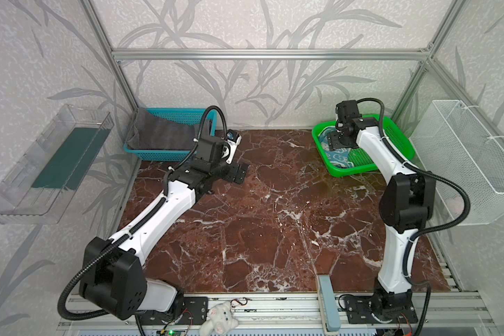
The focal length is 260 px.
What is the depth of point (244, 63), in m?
1.025
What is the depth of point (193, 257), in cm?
85.4
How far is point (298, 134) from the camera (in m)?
1.225
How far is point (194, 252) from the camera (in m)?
0.867
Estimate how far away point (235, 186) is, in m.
1.026
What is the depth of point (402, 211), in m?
0.560
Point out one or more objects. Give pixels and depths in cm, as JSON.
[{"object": "green lit circuit board", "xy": [171, 334], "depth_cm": 72.1}, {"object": "grey blue sponge block", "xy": [331, 315], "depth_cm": 69.6}, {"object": "white plush toy", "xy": [219, 320], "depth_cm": 70.3}]
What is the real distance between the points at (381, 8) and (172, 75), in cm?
81.2
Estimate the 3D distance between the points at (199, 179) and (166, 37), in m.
0.634
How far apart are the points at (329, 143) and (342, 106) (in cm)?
17.0
